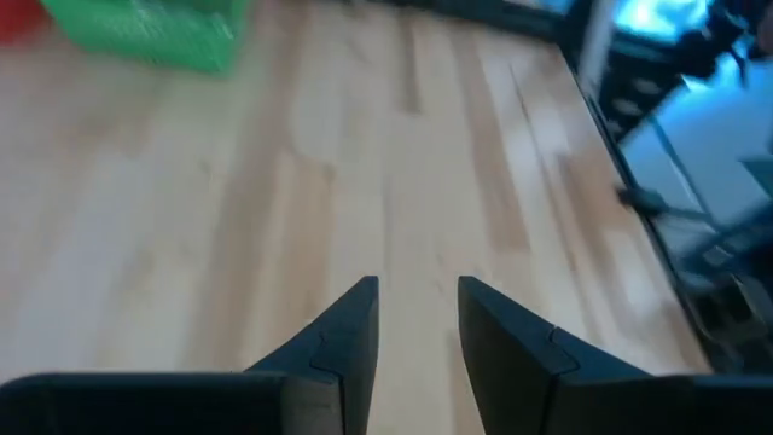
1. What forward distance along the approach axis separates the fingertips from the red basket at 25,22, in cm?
~26.9 cm
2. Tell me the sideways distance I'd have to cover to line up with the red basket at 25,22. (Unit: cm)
31.9 cm left
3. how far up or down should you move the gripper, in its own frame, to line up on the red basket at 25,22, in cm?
10.1 cm up
